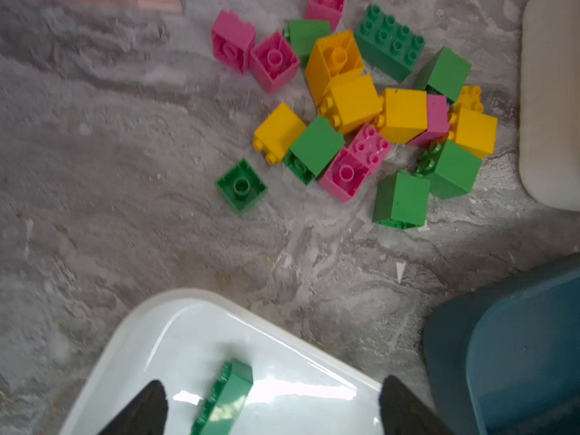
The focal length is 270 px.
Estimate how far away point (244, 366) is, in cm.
22.4
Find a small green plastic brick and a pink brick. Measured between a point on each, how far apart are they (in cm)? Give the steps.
Small green plastic brick: pixel (241, 186), depth ≈ 22.3 cm
Pink brick: pixel (233, 34), depth ≈ 21.6 cm
Difference across the image ≈ 11.4 cm
Depth difference = 22.3 - 21.6 = 0.7 cm
Total distance = √(difference across the image² + depth difference²) = √(11.4² + 0.7²) = 11.4 cm
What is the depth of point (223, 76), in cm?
24.4
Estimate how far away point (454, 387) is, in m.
0.20
